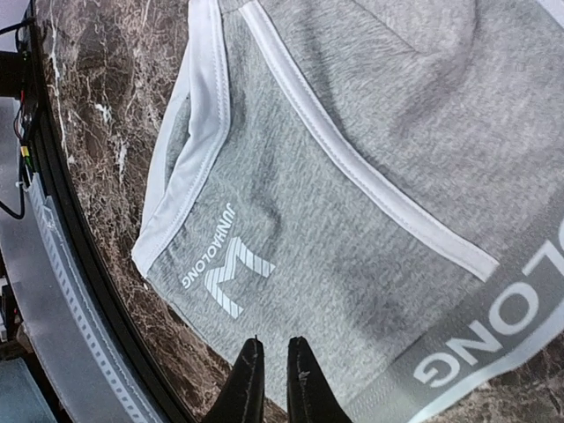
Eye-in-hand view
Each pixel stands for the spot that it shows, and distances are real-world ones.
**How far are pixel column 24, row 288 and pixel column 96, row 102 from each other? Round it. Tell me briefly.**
Straight line: 17 inches.

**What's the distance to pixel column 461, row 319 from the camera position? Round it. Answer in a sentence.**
That's 4 inches.

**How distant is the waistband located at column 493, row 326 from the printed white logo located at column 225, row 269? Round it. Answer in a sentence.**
I get 5 inches.

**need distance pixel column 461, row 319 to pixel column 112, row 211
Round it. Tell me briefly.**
~9 inches

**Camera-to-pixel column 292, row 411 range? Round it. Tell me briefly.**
2 inches from the camera.

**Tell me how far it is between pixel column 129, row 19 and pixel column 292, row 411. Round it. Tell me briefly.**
Around 10 inches.

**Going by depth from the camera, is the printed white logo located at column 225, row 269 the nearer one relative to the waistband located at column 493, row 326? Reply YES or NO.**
NO

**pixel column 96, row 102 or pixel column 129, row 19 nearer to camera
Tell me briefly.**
Looks like pixel column 129, row 19.

